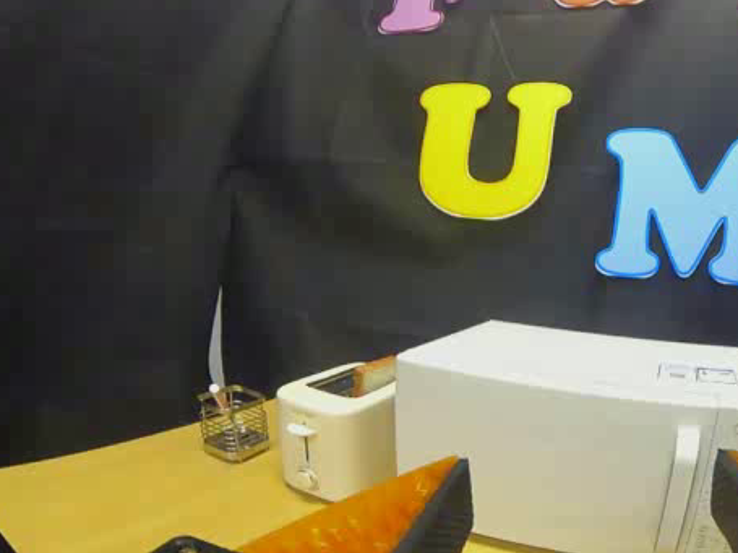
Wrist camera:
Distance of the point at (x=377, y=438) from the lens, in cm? Approx. 64.1 cm.
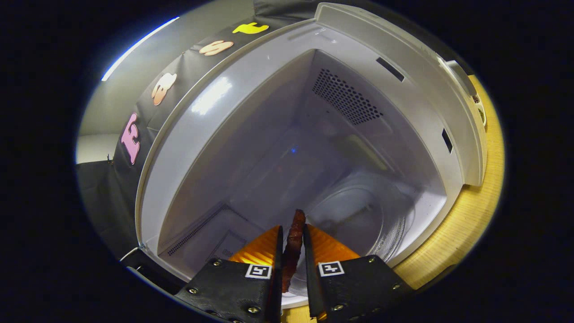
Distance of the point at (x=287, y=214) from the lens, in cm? Approx. 30.8 cm.
